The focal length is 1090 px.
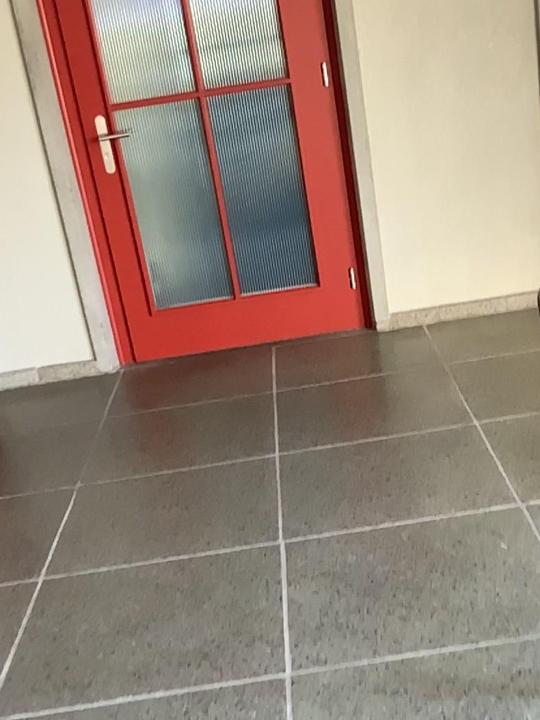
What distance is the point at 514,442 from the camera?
3492mm

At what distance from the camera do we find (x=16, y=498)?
12.2 ft

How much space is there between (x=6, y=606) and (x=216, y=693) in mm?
821

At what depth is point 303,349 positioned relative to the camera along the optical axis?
4792 millimetres

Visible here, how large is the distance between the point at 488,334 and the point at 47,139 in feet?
6.66

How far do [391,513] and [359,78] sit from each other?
222cm

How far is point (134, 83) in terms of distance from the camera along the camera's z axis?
476cm

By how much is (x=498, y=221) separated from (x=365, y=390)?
1159mm

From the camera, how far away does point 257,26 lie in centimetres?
467

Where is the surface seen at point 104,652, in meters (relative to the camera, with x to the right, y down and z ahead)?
(-0.41, 0.71, 2.65)

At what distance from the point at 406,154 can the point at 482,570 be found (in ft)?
8.03

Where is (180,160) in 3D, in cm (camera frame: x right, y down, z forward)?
(-38, -86, 486)

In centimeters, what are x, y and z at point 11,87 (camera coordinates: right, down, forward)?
(-105, -110, 466)

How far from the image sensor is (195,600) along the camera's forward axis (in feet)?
9.28

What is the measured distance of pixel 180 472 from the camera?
369 cm

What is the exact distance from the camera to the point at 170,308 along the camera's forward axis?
16.6 feet

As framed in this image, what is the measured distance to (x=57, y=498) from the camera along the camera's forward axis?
365cm
